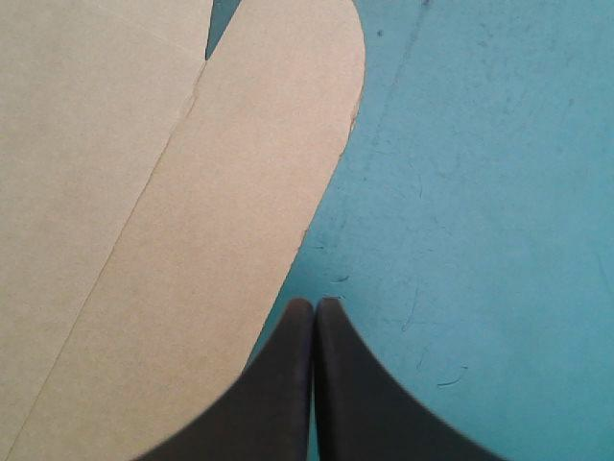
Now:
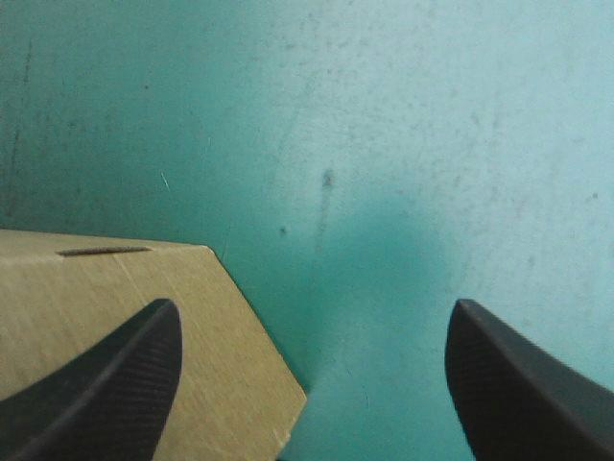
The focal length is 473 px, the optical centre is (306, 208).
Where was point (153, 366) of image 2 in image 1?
on the gripper
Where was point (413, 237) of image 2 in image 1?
[486, 63]
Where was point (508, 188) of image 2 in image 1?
[565, 43]
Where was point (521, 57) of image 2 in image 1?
out of view
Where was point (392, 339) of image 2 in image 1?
[453, 142]
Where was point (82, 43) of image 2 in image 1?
out of view
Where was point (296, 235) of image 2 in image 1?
[391, 40]
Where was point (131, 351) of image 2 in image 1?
on the gripper
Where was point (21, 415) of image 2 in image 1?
on the gripper
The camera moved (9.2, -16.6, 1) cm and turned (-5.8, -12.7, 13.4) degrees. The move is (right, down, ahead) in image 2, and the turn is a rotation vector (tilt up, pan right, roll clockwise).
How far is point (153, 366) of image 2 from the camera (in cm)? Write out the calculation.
In image 1: it moves with the camera, so can't triangulate
Estimated depth ≈ 10.3 cm
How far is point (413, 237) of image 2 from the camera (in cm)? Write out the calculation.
In image 1: (486, 63)
Lens distortion: small
Without the rotation = (486, 63) rotated by (5.8, 12.7, -13.4) degrees = (577, -69)
Shift in y = -69 - 237 = -306 px
Pixels from centre = -69 - 208 = -277 px
Depth = (focal length * move down - pixels from centre * move ahead) / shift = (473 * (-16.6) - (-277) * 1) / (-306) = (-7851.8 - (-277)) / (-306) = -7574.8 / (-306) = 24.8 cm
